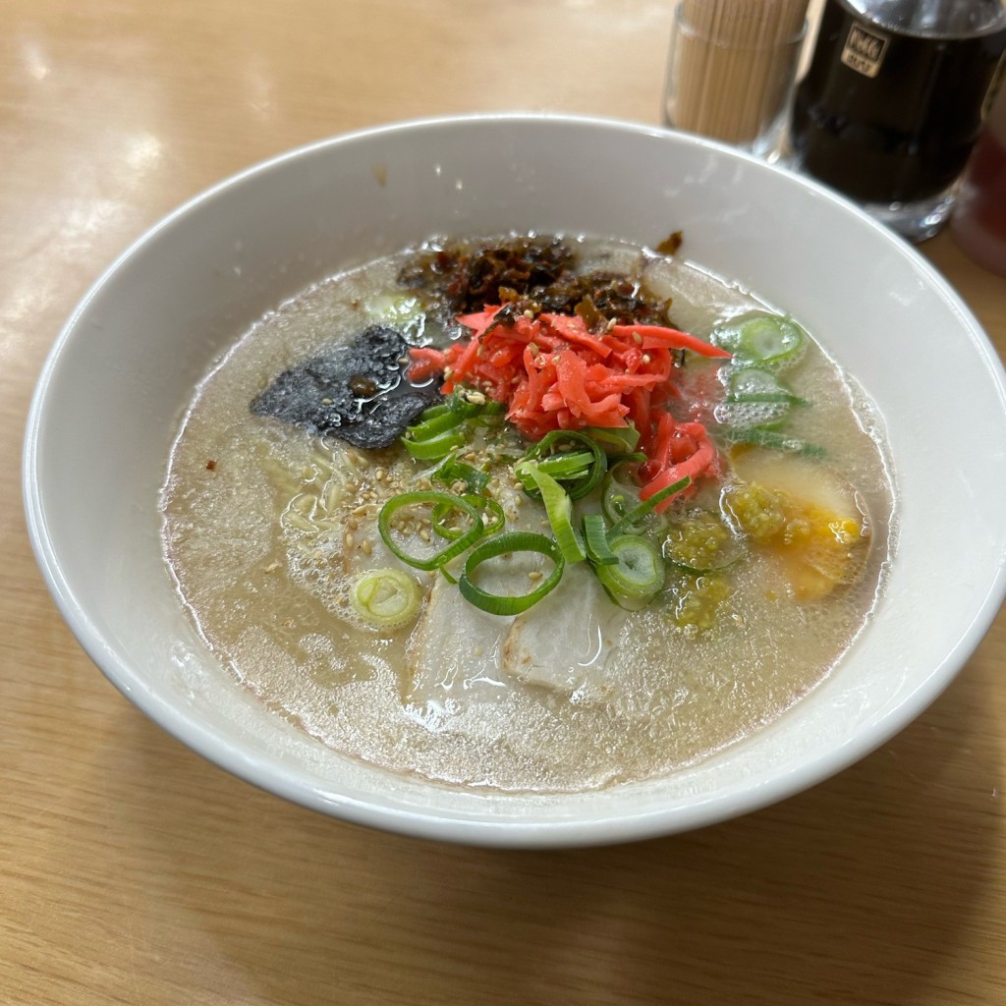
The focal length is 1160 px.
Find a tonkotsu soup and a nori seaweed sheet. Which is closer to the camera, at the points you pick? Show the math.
Tonkotsu soup: pixel (530, 512), depth ≈ 25.1 cm
Nori seaweed sheet: pixel (351, 391), depth ≈ 27.9 cm
Comparison: 25.1 < 27.9
Answer: tonkotsu soup
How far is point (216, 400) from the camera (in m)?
0.276
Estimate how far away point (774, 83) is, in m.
0.318
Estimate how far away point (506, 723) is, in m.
0.231
